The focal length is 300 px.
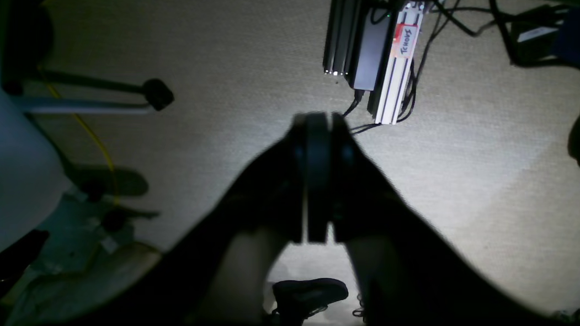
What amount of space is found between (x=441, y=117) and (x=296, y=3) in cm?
53.8

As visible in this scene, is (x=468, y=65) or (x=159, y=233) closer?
(x=468, y=65)

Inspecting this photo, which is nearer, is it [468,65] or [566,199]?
[468,65]

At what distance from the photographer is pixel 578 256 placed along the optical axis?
1169mm

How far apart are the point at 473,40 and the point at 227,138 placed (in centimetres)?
76.0

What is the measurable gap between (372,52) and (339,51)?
0.086 metres

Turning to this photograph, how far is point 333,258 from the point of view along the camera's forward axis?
48.56 inches

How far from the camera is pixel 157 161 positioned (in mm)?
1023

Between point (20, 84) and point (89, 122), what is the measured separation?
19.4cm

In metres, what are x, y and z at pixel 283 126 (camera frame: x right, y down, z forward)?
(-0.017, -0.112, 0.929)

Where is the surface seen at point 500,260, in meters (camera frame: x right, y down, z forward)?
(0.907, 0.421, 1.203)

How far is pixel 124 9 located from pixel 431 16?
2.556 ft

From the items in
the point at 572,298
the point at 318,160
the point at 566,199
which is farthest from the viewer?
the point at 572,298

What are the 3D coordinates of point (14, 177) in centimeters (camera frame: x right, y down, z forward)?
(-37.3, 2.0, 44.0)

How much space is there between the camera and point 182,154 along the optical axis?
1004mm

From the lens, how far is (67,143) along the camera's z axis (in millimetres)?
1009

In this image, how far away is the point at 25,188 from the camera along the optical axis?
45.8 centimetres

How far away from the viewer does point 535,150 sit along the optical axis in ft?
3.031

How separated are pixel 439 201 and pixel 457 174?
128 millimetres

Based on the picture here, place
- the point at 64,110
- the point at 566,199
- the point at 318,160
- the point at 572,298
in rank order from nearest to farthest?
the point at 318,160 → the point at 64,110 → the point at 566,199 → the point at 572,298

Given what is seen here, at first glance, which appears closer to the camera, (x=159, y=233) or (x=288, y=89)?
(x=288, y=89)

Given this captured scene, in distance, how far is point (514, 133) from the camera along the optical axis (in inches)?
35.26

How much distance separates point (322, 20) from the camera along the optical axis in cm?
75.7
